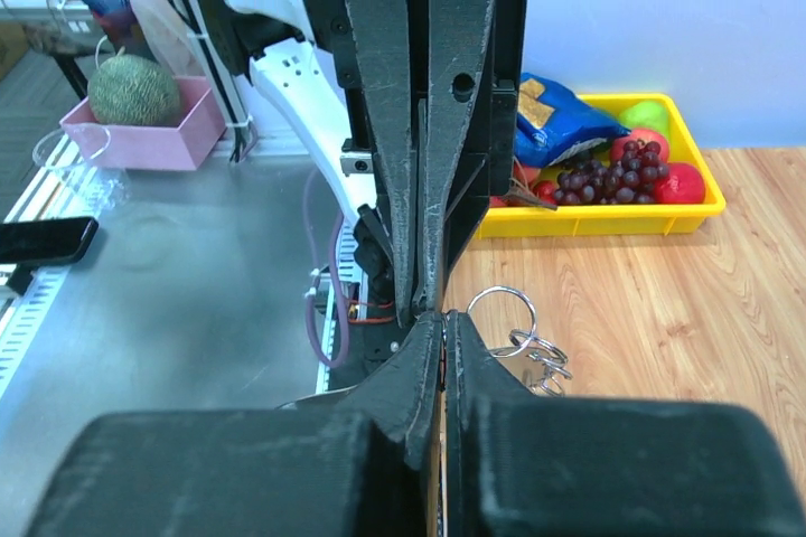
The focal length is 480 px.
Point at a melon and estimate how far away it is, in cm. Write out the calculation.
Location: (133, 92)
Opposite edges: (134, 55), (134, 125)
Size in pixels = 125 - 55 = 70 px
Actual size ~ 10.2 cm
Distance from the camera = focal length * actual size / size in pixels = 480 * 10.2 / 70 = 69.9 cm
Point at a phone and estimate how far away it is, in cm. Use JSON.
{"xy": [45, 243], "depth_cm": 62.0}
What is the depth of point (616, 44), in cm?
67.7
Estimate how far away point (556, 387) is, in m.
0.511
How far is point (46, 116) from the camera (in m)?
2.121
